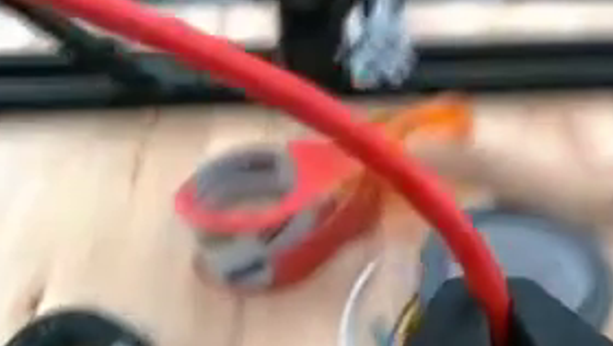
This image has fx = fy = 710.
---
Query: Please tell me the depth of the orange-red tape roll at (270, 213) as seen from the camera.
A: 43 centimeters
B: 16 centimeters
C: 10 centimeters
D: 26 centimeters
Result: A: 43 centimeters
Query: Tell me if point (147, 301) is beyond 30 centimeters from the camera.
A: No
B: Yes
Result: B: Yes
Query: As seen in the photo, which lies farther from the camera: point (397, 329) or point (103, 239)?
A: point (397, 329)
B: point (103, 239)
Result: B: point (103, 239)
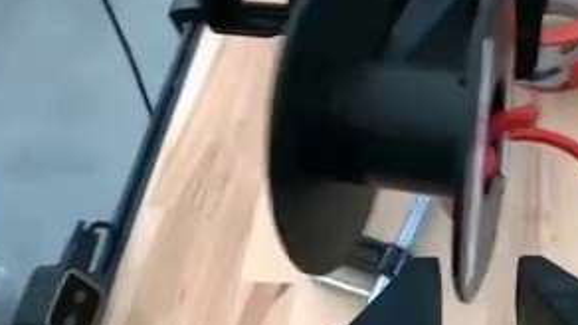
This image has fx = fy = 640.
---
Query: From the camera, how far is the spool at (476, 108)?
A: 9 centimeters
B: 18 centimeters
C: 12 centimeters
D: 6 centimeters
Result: C: 12 centimeters
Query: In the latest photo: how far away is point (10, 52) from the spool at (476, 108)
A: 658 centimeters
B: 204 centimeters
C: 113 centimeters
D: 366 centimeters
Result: B: 204 centimeters
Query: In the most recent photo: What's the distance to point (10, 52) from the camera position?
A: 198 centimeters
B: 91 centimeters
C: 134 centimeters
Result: A: 198 centimeters
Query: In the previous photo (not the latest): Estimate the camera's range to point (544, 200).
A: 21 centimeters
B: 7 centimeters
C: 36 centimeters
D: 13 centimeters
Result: C: 36 centimeters
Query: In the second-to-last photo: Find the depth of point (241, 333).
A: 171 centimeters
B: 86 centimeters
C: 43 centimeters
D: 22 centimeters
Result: C: 43 centimeters
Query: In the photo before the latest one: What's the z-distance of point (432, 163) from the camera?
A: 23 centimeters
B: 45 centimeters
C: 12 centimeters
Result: B: 45 centimeters
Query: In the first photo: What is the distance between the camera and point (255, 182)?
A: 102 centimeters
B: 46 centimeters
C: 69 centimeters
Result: B: 46 centimeters
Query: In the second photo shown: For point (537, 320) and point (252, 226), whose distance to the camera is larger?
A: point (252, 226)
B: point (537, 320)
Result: A: point (252, 226)
